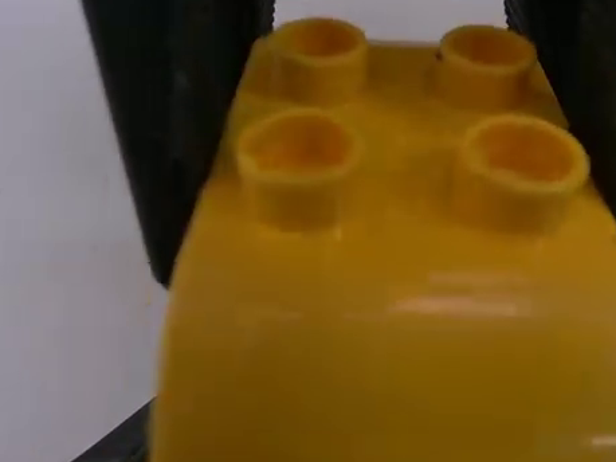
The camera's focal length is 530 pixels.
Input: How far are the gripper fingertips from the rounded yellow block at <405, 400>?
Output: approx 6.5 centimeters
